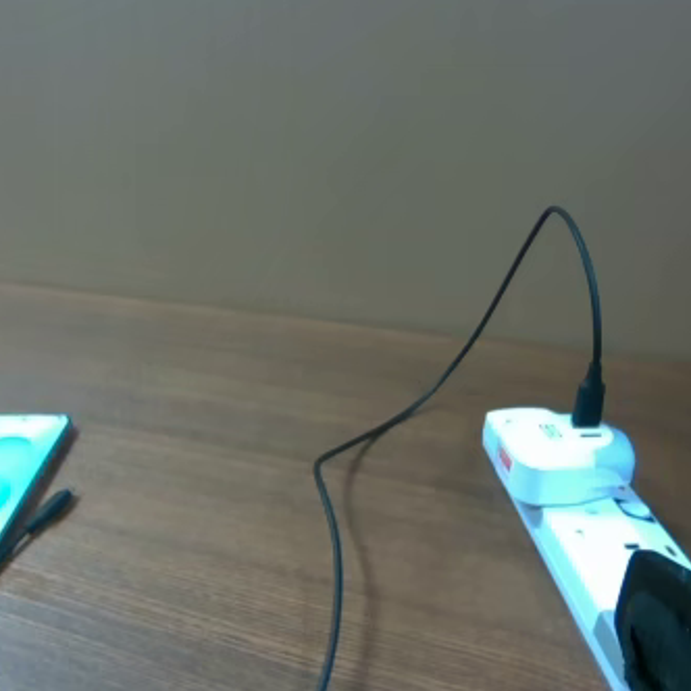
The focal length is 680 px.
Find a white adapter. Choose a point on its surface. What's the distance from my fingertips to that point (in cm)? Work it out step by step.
Where the fingertips would meet: at (294, 583), depth ≈ 9.5 cm
White adapter: at (562, 465), depth ≈ 35.2 cm
Forward = object depth - fingertip depth = 35.2 - 9.5 = 25.7 cm
Right of the fingertips ≈ 14.0 cm
Down from the fingertips ≈ 3.3 cm
Straight-line distance = sqrt(forward^2 + right^2 + down^2) = sqrt(25.7^2 + 14.0^2 + 3.3^2) = 29.5 cm
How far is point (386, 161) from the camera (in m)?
0.583
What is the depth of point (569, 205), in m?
0.552
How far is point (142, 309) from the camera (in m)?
0.685
